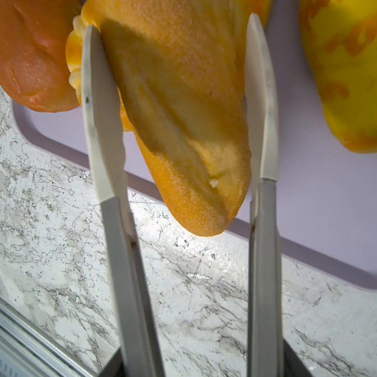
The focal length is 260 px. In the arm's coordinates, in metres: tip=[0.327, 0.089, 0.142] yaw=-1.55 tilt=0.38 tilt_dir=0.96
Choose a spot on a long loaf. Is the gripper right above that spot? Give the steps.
Long loaf: pixel (180, 105)
Spot straight below the gripper: (203, 353)
Offset right in the picture ≈ -0.024 m
Offset up in the picture ≈ 0.086 m
Picture right, in the arm's axes = (cos(yaw), sin(yaw)) = (cos(-1.55), sin(-1.55)) = (0.021, -1.000)
Picture up, in the arm's axes = (-sin(yaw), cos(yaw)) = (1.000, 0.021)
Move = offset right * picture right + offset up * picture up = -0.024 * (0.021, -1.000) + 0.086 * (1.000, 0.021) = (0.085, 0.026) m
Target = tip + move = (0.327, 0.089) + (0.085, 0.026) = (0.412, 0.115) m
Distance to move = sqrt(0.085^2 + 0.026^2) = 0.089 m
Lined up (within 0.02 m)? 0.089 >= 0.02, so no
